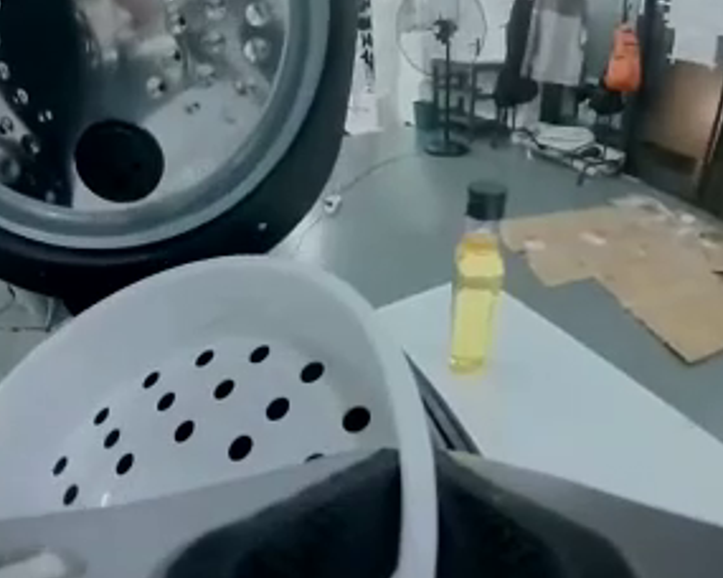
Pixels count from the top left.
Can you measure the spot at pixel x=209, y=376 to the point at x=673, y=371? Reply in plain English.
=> About 5.4 feet, straight-line.
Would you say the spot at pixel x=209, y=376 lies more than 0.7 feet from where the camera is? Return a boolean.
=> false
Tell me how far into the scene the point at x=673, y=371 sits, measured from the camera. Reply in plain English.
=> It's 3.8 feet away.
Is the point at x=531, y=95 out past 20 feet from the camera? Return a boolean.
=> false
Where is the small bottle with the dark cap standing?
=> The bottle is standing on a flat white surface.
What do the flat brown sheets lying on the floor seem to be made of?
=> The flat brown sheets seem to be made of cardboard.
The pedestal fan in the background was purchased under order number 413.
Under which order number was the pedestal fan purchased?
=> Order number 413.
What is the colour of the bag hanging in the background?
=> Orange.
